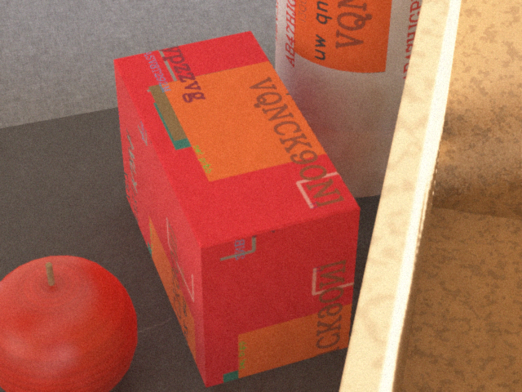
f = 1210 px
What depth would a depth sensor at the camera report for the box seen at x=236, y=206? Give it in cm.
44.8 centimeters
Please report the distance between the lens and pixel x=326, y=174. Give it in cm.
46.1 centimeters
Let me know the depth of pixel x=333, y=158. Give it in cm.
55.6 centimeters
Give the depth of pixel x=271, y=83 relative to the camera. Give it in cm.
50.2 centimeters
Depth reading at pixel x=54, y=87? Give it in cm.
212.8 centimeters
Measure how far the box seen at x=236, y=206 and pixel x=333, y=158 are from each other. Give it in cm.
11.8 centimeters
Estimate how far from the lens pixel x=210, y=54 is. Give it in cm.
51.6 centimeters
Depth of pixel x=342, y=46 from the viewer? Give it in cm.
51.2 centimeters
